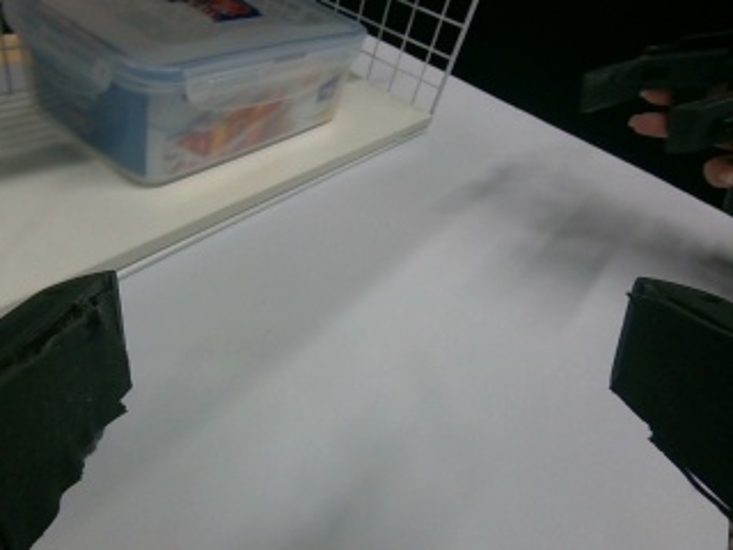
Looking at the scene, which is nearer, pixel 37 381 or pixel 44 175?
pixel 37 381

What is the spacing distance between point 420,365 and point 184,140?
0.550 feet

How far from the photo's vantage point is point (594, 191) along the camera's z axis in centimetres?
46.1

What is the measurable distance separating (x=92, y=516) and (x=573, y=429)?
20.5cm

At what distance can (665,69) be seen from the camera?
0.33 metres

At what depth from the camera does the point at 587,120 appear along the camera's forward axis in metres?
0.58

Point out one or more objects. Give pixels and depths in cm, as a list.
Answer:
- blue-rimmed lid (184, 79): 22.6 cm

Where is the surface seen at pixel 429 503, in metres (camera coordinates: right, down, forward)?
(0.023, 0.087, 0.191)

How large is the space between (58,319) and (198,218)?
19.7 centimetres

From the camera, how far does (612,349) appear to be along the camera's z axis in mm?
296

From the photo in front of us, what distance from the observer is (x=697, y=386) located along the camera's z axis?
77 millimetres

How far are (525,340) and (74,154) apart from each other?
0.27 metres

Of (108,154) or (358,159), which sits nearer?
(108,154)

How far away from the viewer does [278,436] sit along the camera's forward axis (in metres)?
0.19

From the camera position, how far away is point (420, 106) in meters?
0.49

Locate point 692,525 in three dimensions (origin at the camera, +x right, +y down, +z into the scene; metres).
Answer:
(0.137, 0.106, 0.221)

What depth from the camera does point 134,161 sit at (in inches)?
9.78

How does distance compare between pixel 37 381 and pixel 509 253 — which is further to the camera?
pixel 509 253
